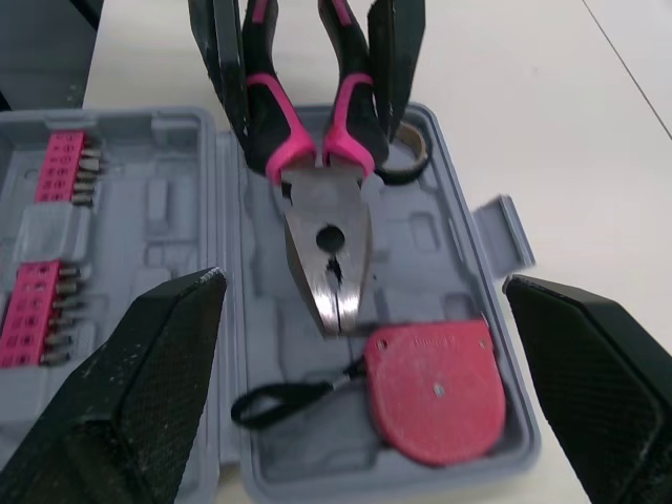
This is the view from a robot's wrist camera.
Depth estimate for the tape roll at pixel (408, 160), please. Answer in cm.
About 23.5 centimeters.
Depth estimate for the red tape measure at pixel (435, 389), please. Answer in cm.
About 16.8 centimeters.
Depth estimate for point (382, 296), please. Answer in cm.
About 19.1 centimeters.
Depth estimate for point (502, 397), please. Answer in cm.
About 17.0 centimeters.
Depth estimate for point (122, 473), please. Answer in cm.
About 5.8 centimeters.
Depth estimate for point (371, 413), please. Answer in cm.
About 17.1 centimeters.
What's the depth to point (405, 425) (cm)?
About 16.1 centimeters.
